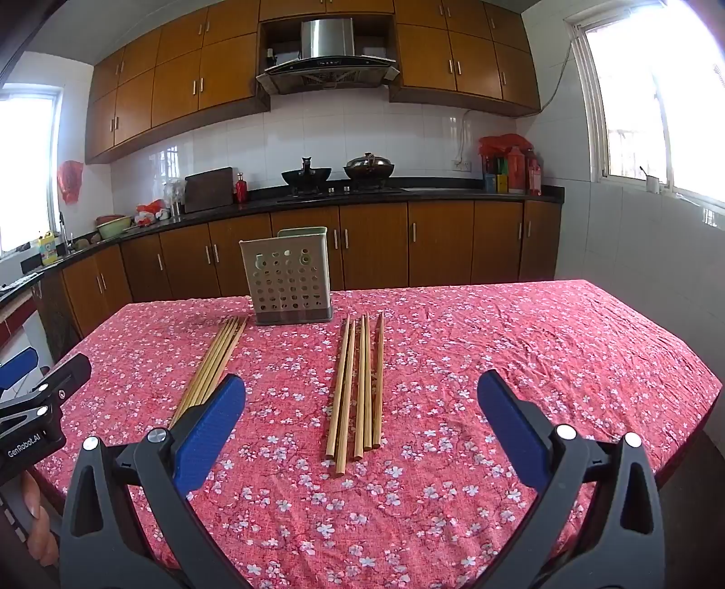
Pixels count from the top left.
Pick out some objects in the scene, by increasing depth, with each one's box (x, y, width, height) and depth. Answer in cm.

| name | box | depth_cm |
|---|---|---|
| wooden chopstick | [336, 320, 20, 154] | 20.8 |
| wooden chopstick | [353, 315, 12, 145] | 21.6 |
| wooden chopstick | [326, 315, 24, 143] | 22.6 |
| red bottle | [527, 158, 14, 38] | 150.0 |
| black wok | [281, 158, 50, 34] | 151.6 |
| black wok | [344, 152, 50, 33] | 153.8 |
| red bottle | [507, 146, 19, 48] | 156.1 |
| gas stove | [291, 182, 115, 17] | 164.2 |
| red plastic bag | [136, 199, 29, 16] | 169.4 |
| red plastic bag | [478, 134, 55, 24] | 170.9 |
| red bottle | [235, 173, 12, 31] | 175.7 |

